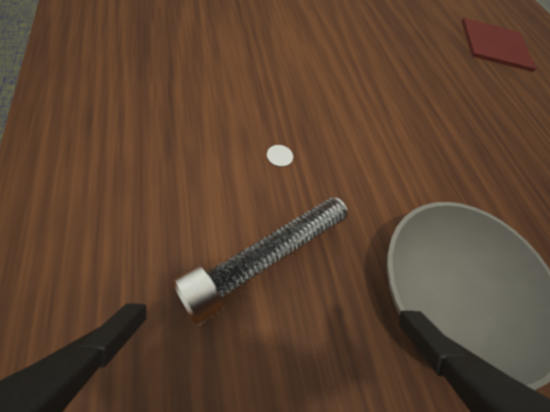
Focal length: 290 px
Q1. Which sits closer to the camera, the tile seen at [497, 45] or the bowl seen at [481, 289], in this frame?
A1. It's the bowl.

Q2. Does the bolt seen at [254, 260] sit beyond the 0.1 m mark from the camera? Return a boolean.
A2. true

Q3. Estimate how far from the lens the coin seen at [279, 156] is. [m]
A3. The camera is 0.254 m from the coin seen at [279, 156].

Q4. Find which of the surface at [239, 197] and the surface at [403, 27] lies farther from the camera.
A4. The surface at [403, 27] lies farther out.

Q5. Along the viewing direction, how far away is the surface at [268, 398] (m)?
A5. Approximately 0.166 m.

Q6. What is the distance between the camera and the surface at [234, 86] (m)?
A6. It's 0.292 m away.

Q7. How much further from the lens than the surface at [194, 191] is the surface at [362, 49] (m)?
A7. It's 0.131 m farther away.

